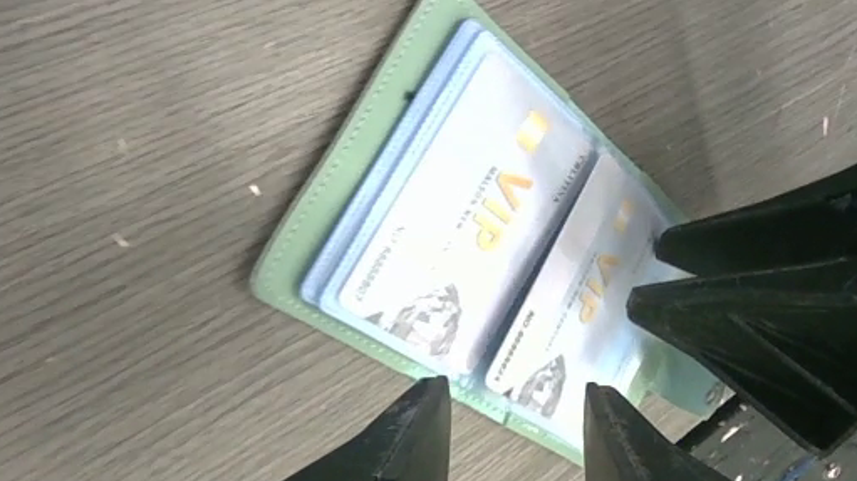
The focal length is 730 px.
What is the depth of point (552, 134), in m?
0.229
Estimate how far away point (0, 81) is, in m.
0.155
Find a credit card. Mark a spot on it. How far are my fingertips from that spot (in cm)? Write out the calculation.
Where the fingertips would meet: pixel (511, 396), depth ≈ 14.9 cm
Credit card: pixel (425, 289), depth ≈ 21.6 cm
Forward = object depth − fingertip depth = 21.6 − 14.9 = 6.7 cm
Right of the fingertips ≈ -2.7 cm
Down from the fingertips ≈ -2.4 cm
Straight-line distance = √(forward² + right² + down²) = √(6.7² + (-2.7)² + (-2.4)²) = 7.6 cm
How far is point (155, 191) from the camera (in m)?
0.177
